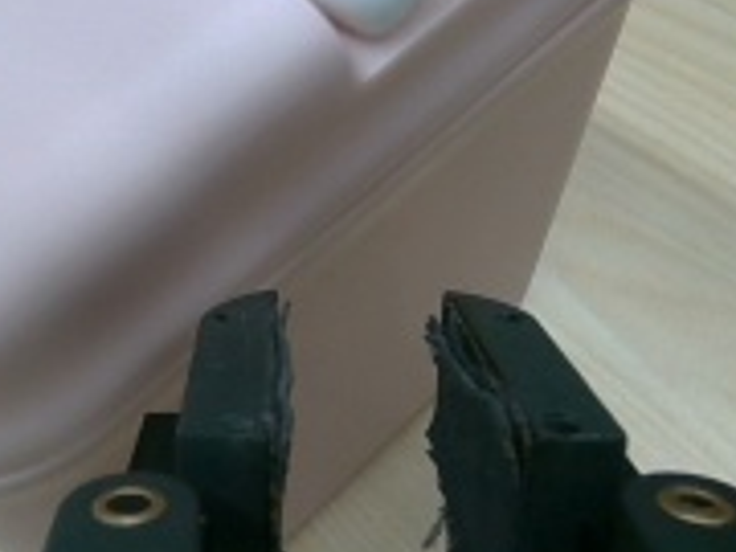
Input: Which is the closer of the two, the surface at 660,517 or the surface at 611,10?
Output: surface at 660,517
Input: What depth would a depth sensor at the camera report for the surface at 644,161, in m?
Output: 0.287
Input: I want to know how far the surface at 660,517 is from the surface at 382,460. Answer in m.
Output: 0.163
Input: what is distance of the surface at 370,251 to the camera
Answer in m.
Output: 0.123
